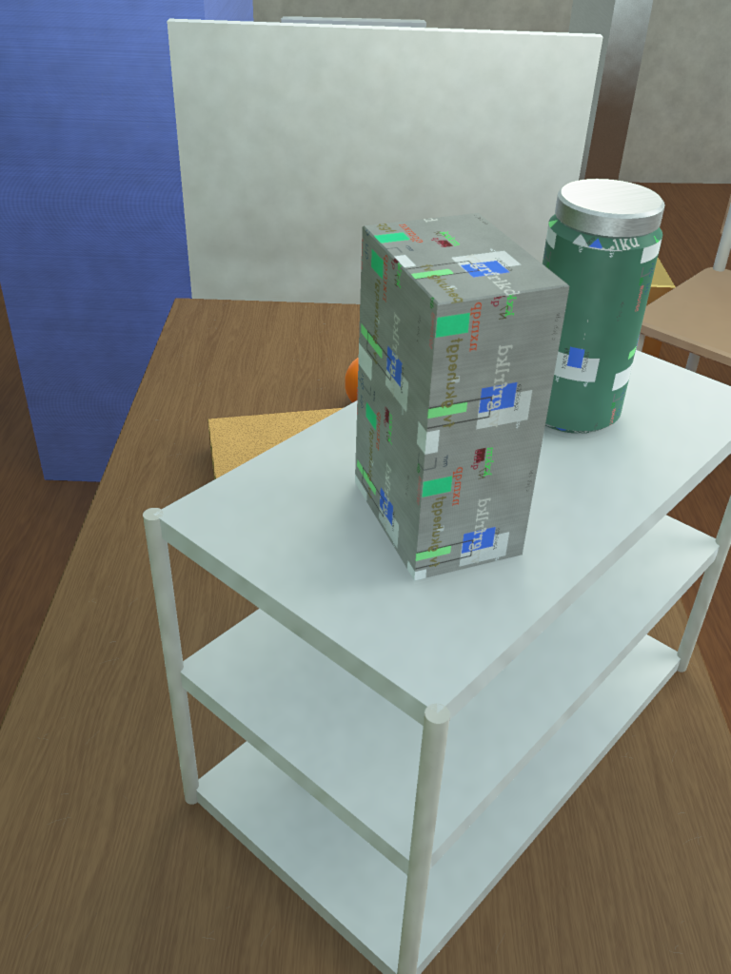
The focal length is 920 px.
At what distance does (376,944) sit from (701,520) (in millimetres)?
1816

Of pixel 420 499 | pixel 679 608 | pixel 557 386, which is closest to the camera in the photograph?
pixel 420 499

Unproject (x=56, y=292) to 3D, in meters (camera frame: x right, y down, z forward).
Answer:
(-0.658, -0.415, 1.970)

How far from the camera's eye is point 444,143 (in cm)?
143.9

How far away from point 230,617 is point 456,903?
0.343 meters

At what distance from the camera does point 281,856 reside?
0.663 metres

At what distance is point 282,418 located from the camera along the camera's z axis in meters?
1.075

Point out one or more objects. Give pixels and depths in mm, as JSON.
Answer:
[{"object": "box", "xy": [453, 387], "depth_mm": 437}]

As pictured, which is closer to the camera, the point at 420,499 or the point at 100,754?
the point at 420,499

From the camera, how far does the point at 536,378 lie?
1.484ft

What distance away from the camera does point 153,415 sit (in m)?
1.147

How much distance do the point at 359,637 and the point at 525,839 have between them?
0.991ft

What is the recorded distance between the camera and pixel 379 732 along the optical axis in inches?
23.19

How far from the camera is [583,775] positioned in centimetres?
73.3

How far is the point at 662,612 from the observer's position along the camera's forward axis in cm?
69.6

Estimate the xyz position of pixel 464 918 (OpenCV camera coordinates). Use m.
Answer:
(0.069, 0.300, 0.642)

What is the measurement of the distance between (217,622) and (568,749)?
0.337 meters

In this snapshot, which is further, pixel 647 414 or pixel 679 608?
pixel 679 608
